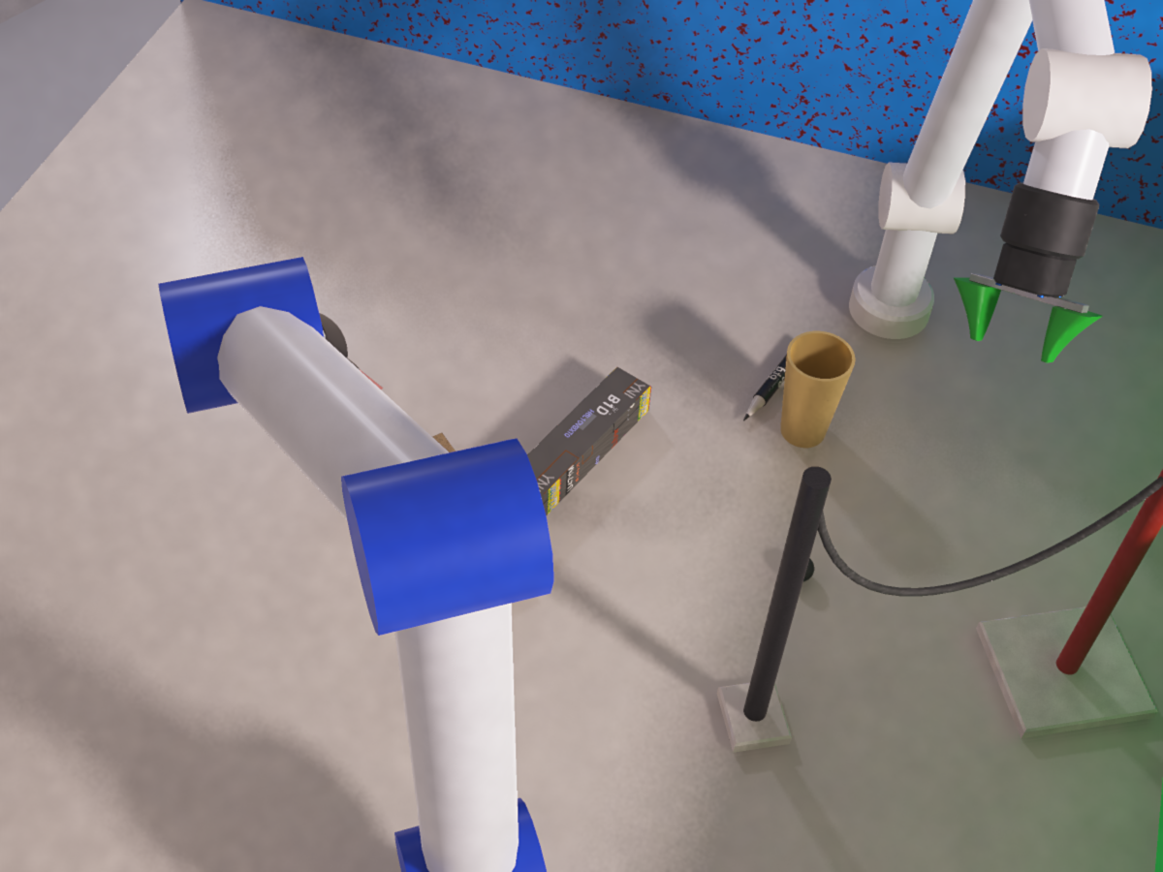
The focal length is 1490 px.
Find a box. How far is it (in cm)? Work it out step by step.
Position in the image: (587, 434)
Opposite edges: (565, 418), (603, 456)
Apparent size = sqrt((603 - 565)**2 + (456 - 418)**2) = 54 px
Physical size ~ 5.3 cm
Depth = focal length * physical size / apparent size = 1490 * 5.3 / 54 = 146.2 cm
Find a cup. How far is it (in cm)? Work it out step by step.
Position in the image: (811, 393)
Opposite edges: (812, 447), (823, 331)
Apparent size = sqrt((823 - 812)**2 + (447 - 331)**2) = 117 px
Physical size ~ 12.1 cm
Depth = focal length * physical size / apparent size = 1490 * 12.1 / 117 = 154.1 cm
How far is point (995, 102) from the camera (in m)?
1.698
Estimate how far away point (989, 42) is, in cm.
125.0
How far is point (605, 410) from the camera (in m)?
1.489
